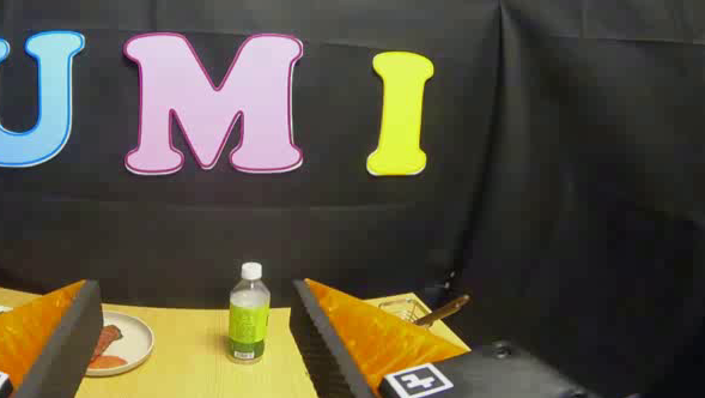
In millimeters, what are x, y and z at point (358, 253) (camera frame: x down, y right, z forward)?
(147, 20, 934)

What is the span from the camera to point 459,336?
1107 millimetres

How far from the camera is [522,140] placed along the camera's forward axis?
98.5cm

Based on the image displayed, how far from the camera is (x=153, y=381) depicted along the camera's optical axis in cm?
49.9

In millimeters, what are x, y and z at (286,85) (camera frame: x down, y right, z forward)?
(-262, -127, 758)

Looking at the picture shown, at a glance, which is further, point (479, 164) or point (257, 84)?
point (479, 164)

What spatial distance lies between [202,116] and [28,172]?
40.1cm

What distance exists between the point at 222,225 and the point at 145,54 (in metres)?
0.43

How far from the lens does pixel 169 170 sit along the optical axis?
71.1 cm

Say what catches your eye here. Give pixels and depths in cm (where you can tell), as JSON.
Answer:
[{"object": "handle", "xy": [453, 307]}, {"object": "green label", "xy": [248, 317], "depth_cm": 55.5}]

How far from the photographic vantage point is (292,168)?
81.0 centimetres

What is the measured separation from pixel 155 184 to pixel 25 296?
0.42 meters

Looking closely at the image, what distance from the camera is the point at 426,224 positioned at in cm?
100.0

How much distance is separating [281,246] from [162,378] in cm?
41.7

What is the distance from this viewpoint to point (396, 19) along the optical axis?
83.4cm

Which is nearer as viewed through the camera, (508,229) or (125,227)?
(125,227)

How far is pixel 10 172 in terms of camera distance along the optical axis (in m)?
0.58

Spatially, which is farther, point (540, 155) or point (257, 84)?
point (540, 155)
